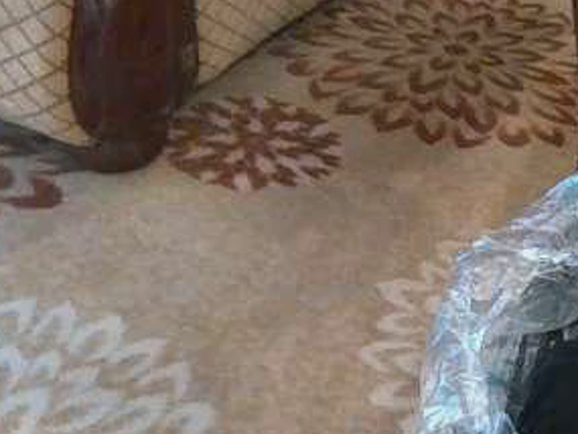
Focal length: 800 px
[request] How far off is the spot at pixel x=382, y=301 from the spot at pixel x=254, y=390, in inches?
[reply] About 6.8 in
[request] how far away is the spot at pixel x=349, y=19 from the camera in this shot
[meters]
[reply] About 1.359 m
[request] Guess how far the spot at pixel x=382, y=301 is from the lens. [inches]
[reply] About 32.1 in
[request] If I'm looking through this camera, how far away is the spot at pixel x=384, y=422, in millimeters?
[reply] About 686 mm
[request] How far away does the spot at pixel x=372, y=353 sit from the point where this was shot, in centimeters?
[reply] About 75.3 cm
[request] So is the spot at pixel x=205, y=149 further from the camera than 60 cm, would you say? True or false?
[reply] True
